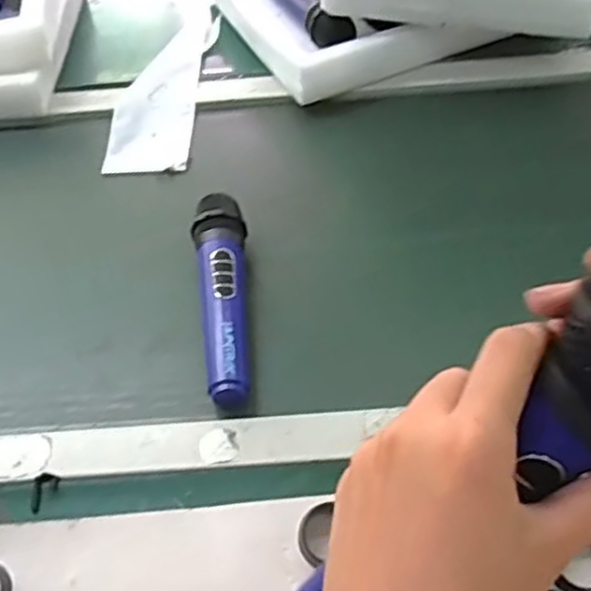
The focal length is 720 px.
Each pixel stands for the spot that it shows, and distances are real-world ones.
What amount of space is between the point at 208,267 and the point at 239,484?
187 millimetres

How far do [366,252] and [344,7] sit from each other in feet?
0.900

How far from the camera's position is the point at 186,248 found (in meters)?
0.652

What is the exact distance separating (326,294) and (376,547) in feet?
1.450

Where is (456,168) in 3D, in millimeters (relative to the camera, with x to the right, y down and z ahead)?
(168, -132, 754)

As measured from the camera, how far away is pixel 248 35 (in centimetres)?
84.4

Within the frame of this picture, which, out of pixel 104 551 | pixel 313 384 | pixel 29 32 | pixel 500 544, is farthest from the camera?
pixel 29 32

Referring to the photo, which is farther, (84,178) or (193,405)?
(84,178)

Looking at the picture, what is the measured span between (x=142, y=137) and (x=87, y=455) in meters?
0.376

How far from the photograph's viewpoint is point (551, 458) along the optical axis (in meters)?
0.240

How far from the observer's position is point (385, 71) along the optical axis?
77.8 cm

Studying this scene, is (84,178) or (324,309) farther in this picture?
(84,178)

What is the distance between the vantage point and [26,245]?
750 millimetres

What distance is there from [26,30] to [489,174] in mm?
510

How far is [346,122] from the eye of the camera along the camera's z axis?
2.531 feet

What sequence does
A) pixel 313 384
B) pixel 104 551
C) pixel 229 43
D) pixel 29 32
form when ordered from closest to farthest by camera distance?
pixel 104 551 → pixel 313 384 → pixel 29 32 → pixel 229 43

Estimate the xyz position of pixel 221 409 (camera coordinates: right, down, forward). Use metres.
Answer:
(-0.057, 0.087, 0.551)

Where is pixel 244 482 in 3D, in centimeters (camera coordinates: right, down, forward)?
(-3.6, 13.3, 50.7)

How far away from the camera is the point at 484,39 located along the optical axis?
766 mm

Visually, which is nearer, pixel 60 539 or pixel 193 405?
pixel 60 539

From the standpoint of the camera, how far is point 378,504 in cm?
23.1

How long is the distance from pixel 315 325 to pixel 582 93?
39.9 cm

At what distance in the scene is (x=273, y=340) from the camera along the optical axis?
0.617 metres
